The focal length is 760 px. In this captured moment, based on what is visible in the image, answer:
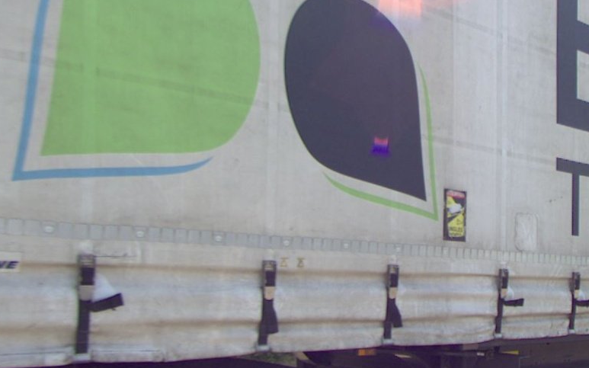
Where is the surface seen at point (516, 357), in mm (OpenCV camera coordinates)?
(1340, 998, 4363)

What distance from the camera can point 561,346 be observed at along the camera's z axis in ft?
16.3

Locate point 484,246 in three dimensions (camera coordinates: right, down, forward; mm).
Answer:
(965, 303, 3738)

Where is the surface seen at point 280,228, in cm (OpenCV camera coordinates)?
(-5, 18, 305)

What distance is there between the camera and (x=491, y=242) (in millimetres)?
3874

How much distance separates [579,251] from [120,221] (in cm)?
286

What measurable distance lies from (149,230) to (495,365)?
279cm

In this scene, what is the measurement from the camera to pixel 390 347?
3.67 metres

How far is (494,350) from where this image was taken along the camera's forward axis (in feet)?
14.7

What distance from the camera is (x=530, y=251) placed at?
403 cm

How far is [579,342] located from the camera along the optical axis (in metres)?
5.14

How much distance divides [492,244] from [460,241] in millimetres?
344

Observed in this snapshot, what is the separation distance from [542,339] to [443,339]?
958 millimetres

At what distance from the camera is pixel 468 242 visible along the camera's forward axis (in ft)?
12.0

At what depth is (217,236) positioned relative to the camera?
9.49ft

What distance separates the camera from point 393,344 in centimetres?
363

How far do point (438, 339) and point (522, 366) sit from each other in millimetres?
1277

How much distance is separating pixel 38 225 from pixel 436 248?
1810 mm
